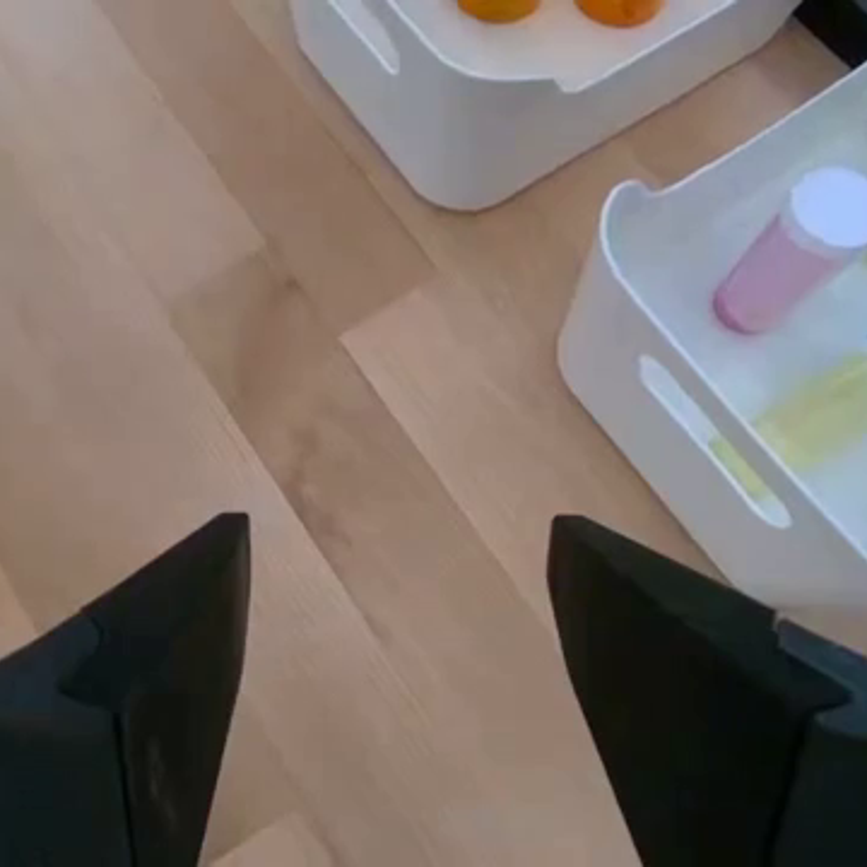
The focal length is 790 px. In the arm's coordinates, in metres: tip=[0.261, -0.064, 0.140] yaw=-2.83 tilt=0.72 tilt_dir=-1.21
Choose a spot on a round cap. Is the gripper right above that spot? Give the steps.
Round cap: at (839, 208)
Spot straight below the gripper: (375, 657)
Error right in the image ≈ 0.139 m
Error up in the image ≈ 0.123 m
Image right, in the arm's axes = (cos(yaw), sin(yaw)) = (cos(-2.83), sin(-2.83)) = (-0.952, -0.307)
Image up, in the arm's axes = (-sin(yaw), cos(yaw)) = (0.307, -0.952)
Move = error right × image right + error up × image up = 0.139 × (-0.952, -0.307) + 0.123 × (0.307, -0.952) = (-0.095, -0.160) m
Goal = tip + move = (0.261, -0.064) + (-0.095, -0.160) = (0.166, -0.224) m
Distance to move = √((-0.095)² + (-0.160)²) = 0.186 m
Lined up (within 0.02 m)? 0.186 ≥ 0.02, so no
